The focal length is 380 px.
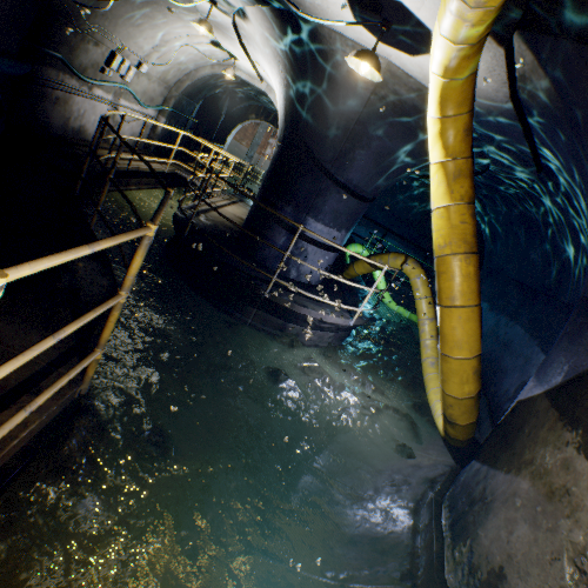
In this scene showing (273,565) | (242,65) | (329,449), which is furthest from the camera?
(242,65)

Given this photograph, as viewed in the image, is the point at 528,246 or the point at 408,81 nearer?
the point at 408,81

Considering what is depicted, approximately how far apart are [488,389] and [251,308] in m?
5.64

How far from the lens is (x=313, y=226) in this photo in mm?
7356

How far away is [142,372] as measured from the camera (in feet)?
15.4

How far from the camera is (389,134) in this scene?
6269 mm

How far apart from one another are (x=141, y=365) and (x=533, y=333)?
292 inches

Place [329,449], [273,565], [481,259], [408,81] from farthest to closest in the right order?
[481,259] → [408,81] → [329,449] → [273,565]

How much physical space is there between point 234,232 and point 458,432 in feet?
21.1

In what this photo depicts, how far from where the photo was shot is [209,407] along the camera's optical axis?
4689 millimetres

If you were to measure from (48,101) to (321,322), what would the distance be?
719cm

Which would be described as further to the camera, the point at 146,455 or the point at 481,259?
the point at 481,259

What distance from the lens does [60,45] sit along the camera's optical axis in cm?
727

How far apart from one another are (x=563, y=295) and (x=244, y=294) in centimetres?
603

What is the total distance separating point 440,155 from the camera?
3571 millimetres

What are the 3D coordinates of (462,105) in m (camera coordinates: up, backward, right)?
(1.74, -3.33, 1.55)

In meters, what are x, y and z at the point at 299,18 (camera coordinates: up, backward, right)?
(3.94, -5.28, 0.08)

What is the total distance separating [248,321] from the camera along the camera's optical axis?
6666 mm

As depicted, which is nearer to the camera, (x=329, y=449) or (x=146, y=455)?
(x=146, y=455)

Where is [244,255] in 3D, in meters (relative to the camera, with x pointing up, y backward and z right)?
(0.77, -7.56, -0.98)

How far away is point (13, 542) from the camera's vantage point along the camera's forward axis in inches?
104

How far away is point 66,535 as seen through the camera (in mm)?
2804

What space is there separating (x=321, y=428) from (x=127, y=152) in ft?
32.7
